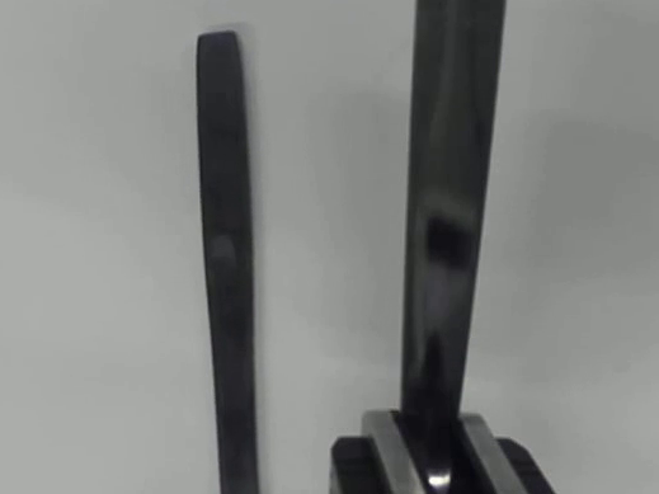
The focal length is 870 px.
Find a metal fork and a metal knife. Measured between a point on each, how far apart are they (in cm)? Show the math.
Metal fork: at (450, 165), depth ≈ 15.3 cm
Metal knife: at (230, 267), depth ≈ 20.0 cm
Difference in the image plane ≈ 4.2 cm
Depth difference = 20.0 - 15.3 = 4.7 cm
Distance = √(difference in the image plane² + depth difference²) = √(4.2² + 4.7²) = 6.3 cm
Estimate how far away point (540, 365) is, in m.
0.191
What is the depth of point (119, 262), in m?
0.205
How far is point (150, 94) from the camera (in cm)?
20.0
